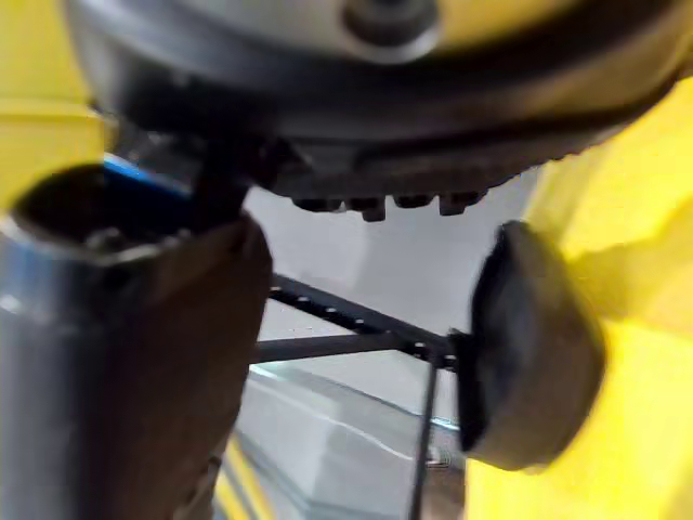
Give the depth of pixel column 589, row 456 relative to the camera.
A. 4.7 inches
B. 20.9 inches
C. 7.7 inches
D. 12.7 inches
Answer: A
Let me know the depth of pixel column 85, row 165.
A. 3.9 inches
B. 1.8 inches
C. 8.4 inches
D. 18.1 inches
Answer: B
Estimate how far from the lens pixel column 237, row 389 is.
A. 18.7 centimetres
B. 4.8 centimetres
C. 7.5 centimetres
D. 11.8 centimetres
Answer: C
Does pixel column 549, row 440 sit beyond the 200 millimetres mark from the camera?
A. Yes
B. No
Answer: B
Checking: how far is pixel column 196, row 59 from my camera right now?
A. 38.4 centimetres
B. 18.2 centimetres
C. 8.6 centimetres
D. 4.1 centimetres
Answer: D
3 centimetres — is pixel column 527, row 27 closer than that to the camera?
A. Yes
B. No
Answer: B
